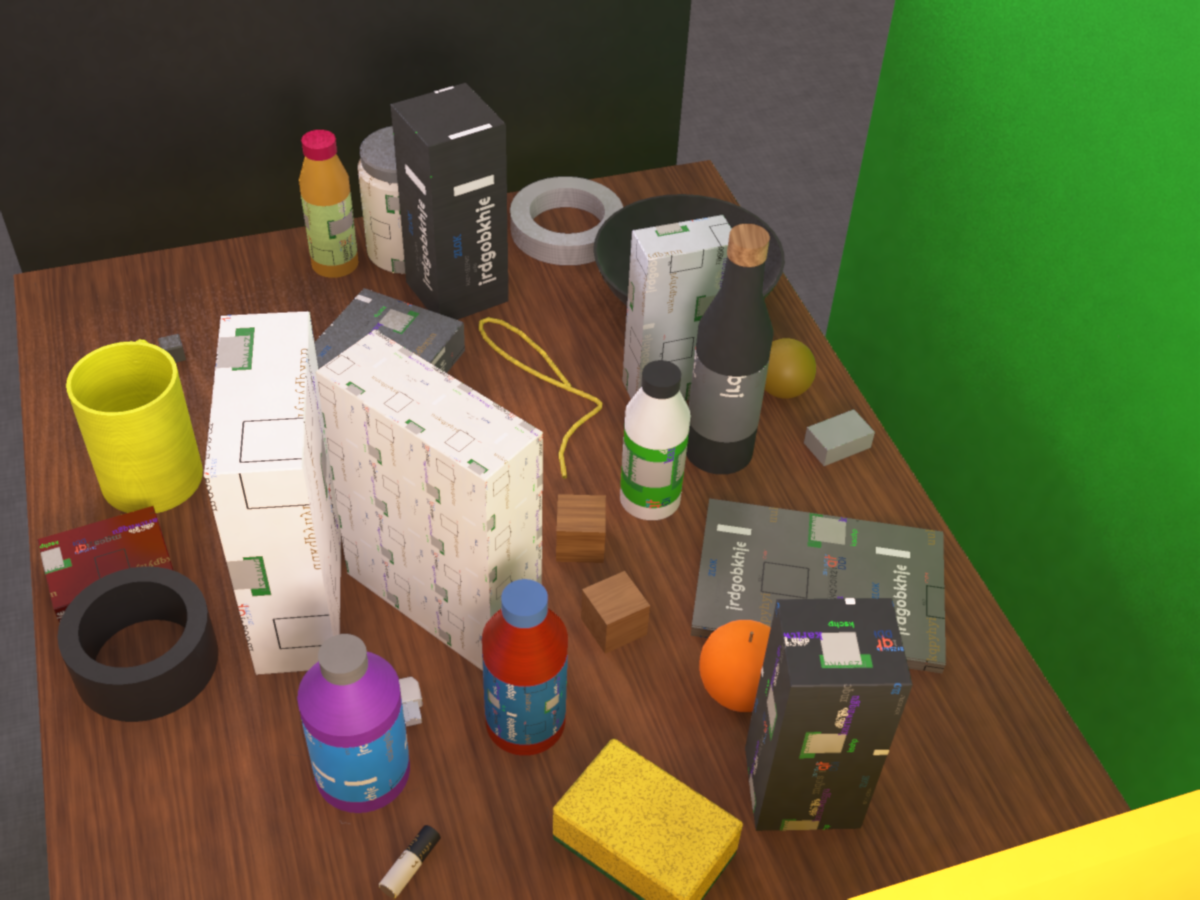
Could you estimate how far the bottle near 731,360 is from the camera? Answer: 106.8 cm.
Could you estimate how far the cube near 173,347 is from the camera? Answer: 122.1 cm.
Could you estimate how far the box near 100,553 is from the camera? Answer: 104.9 cm.
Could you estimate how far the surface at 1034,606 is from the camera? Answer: 140.7 cm.
